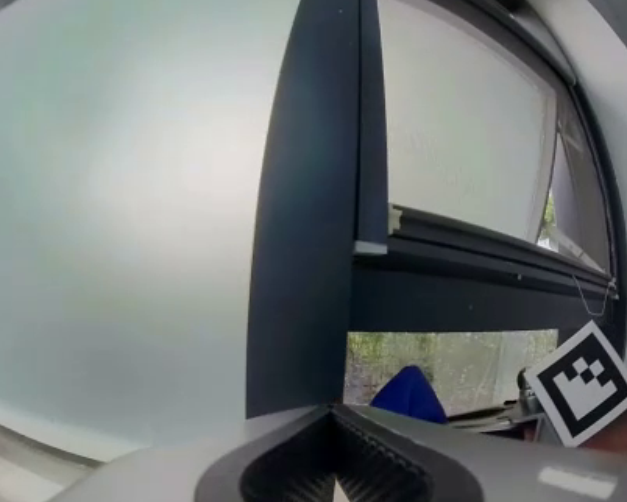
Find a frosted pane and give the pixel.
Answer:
(72, 209)

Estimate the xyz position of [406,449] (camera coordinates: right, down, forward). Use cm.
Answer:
(2.9, 6.2, 5.4)

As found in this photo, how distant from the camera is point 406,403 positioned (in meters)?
0.173

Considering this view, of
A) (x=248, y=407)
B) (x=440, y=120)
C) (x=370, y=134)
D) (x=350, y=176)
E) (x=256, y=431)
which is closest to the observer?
(x=256, y=431)

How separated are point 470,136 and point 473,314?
1.825 ft

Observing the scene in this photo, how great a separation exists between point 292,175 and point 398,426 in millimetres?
173

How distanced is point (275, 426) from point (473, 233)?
0.950 ft

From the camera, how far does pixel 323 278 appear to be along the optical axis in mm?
172

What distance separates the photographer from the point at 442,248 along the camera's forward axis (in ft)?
0.764

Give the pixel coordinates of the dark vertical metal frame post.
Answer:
[304, 180]

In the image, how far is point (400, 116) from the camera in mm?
528

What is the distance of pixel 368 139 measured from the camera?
0.237 meters

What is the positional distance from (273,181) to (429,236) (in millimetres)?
166

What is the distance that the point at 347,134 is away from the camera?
0.650 feet

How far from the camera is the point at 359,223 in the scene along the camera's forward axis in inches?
8.47

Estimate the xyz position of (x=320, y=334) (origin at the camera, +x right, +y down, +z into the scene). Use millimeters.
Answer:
(5, 61, 164)

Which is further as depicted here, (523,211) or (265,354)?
(523,211)

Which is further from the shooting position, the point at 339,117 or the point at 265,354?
the point at 339,117

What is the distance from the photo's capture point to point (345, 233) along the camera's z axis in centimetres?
18.2
